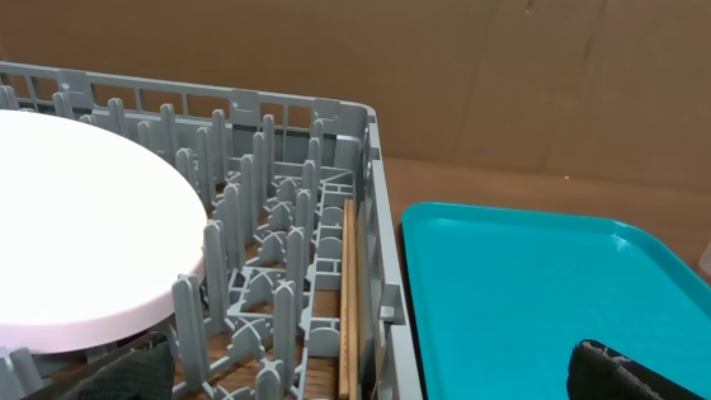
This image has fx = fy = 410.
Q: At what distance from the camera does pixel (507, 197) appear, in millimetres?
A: 546mm or so.
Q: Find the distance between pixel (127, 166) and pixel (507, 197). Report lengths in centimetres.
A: Close to 44.3cm.
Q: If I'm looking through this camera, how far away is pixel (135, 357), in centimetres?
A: Looks like 8.2cm.
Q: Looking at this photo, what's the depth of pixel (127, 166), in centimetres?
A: Close to 28.7cm.
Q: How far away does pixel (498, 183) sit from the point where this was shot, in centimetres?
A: About 57.9cm.
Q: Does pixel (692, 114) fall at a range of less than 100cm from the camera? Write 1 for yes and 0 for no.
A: 1
